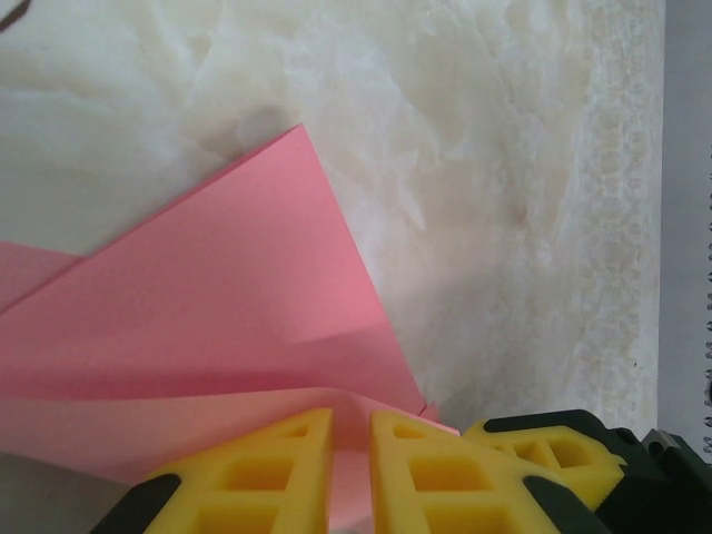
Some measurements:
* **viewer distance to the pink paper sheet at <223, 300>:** 3.4in
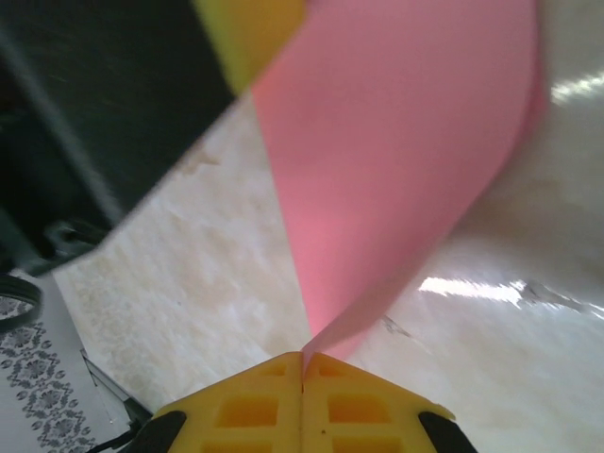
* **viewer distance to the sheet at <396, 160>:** 4.5in
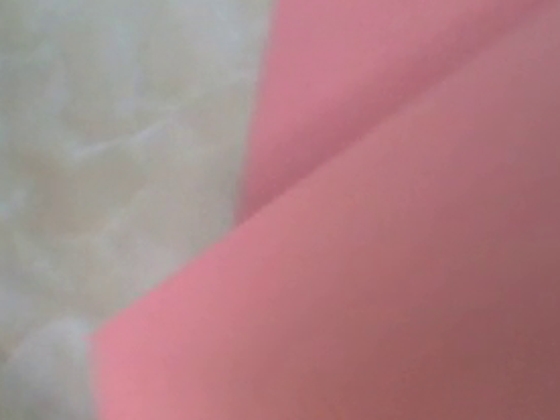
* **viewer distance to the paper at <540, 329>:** 2.9in
